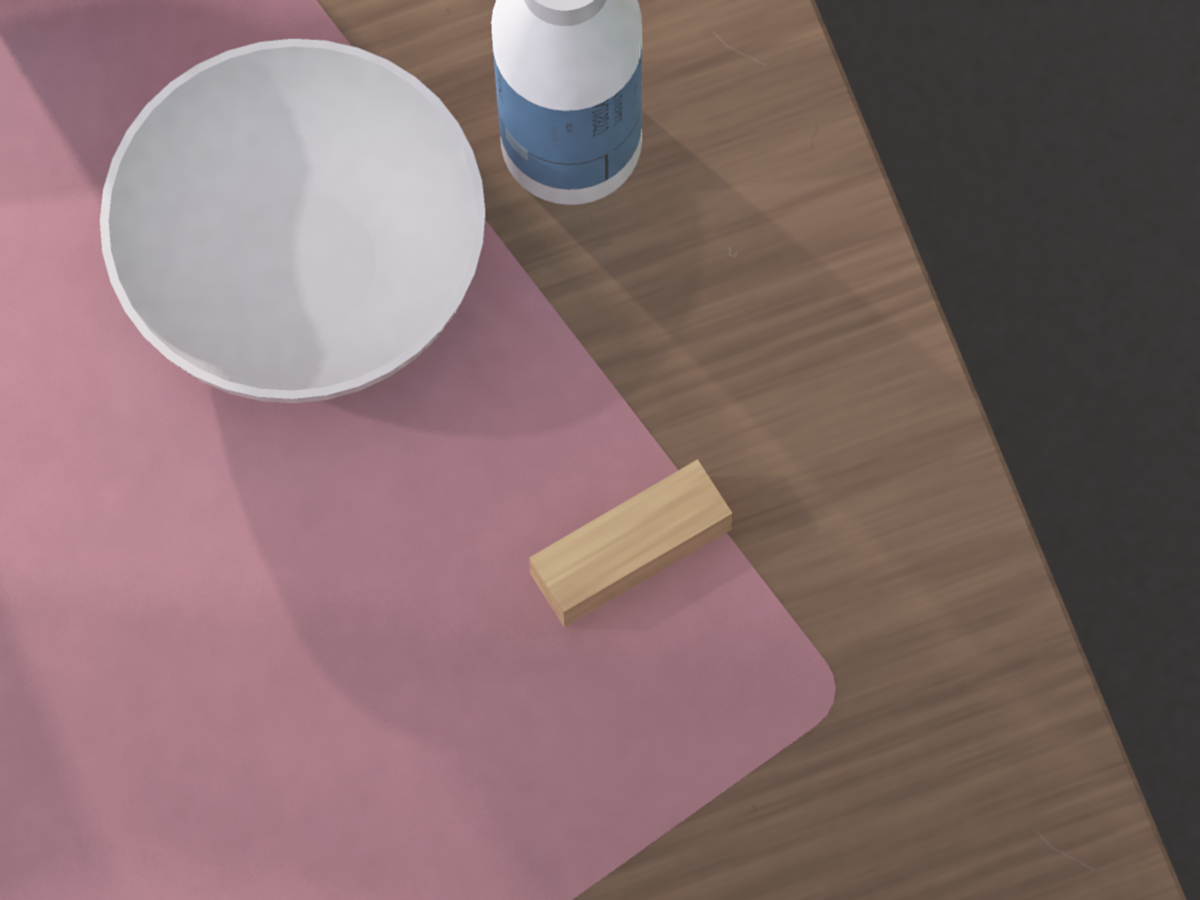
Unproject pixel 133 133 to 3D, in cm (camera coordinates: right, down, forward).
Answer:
(-16.5, -11.2, 156.8)

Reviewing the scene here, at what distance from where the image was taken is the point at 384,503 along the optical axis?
62.13 inches

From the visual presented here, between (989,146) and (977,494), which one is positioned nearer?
(977,494)

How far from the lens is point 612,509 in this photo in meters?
1.556

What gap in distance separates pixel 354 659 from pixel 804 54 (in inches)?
11.06

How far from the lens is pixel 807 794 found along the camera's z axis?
154.4 cm

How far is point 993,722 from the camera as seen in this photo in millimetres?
1552

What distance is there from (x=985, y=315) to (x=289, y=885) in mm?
885

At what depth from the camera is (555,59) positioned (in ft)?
4.930

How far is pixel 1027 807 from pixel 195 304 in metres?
0.346

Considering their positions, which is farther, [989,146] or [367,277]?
[989,146]

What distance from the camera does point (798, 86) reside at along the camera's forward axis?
1.627 m

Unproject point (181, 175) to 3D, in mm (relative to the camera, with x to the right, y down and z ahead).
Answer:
(-150, -99, 1597)

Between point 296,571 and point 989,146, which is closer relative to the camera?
point 296,571

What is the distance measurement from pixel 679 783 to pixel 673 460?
118 mm

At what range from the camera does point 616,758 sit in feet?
5.080

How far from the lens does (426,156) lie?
5.220ft
